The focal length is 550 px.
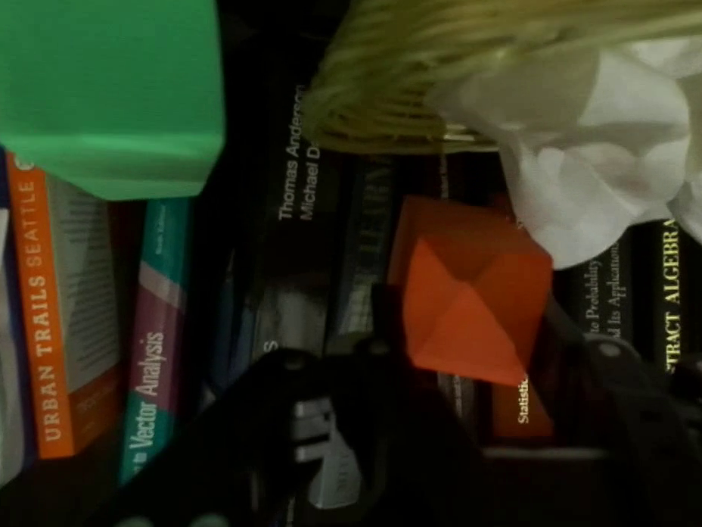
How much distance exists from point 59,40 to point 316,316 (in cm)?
17.0

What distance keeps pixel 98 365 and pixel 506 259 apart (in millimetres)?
191

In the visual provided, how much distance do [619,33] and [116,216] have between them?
0.803ft

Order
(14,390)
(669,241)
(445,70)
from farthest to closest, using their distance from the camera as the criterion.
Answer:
(669,241) → (14,390) → (445,70)

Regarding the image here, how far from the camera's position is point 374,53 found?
12.2 cm

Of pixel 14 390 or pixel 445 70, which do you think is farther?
pixel 14 390

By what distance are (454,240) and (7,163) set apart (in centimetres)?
17.7

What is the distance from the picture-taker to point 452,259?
0.143m

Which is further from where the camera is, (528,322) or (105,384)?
(105,384)

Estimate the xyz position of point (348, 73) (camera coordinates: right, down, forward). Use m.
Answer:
(-0.001, -0.044, 0.128)

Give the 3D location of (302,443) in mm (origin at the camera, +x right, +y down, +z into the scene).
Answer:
(-10, 37, 116)

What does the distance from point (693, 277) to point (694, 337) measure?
0.086 feet

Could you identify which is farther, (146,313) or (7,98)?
(146,313)

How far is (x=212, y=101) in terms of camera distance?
0.310ft

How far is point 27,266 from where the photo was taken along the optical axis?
218 millimetres

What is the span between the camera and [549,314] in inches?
5.74

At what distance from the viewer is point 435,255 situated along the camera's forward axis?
0.143 m

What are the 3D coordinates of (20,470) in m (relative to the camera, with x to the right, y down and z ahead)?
(-0.125, 0.079, 0.214)

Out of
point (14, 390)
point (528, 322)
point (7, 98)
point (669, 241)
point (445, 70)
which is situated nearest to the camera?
point (7, 98)

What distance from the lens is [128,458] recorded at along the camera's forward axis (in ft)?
0.856

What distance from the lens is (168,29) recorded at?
0.300 ft

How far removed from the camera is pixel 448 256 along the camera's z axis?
0.468 feet

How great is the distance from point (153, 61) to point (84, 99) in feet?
0.042
